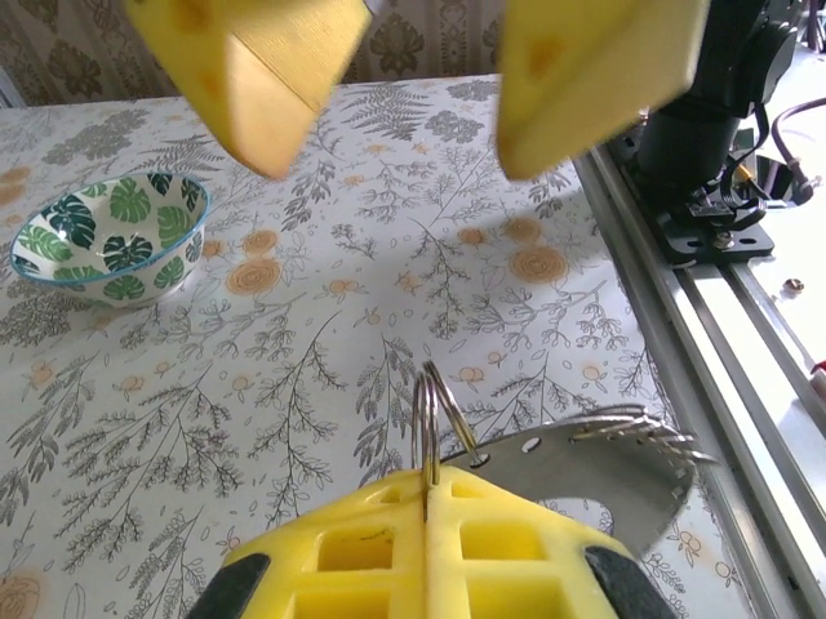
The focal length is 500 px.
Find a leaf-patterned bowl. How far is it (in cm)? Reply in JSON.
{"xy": [119, 241], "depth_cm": 37.4}
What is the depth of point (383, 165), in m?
0.46
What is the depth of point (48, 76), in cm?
65.9
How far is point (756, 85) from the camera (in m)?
0.30
